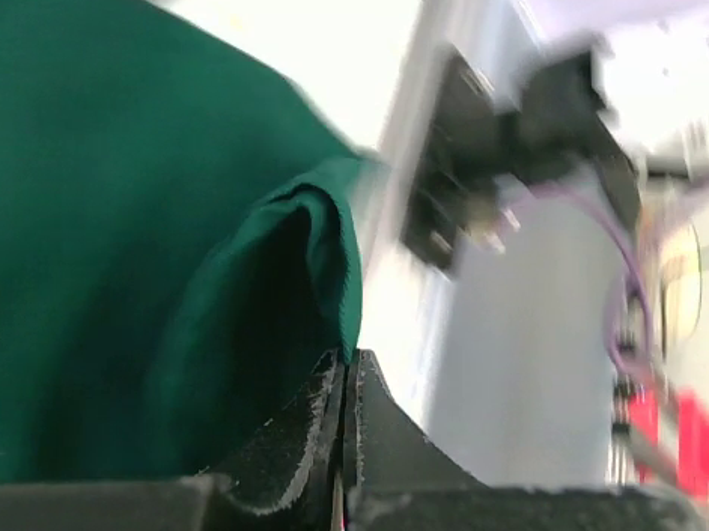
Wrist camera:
The forward distance from the fingertips along the gripper's axis to the green cloth located at [128, 273] is 60 millimetres.
For alignment with the green cloth located at [128, 273], the direction of travel is left.
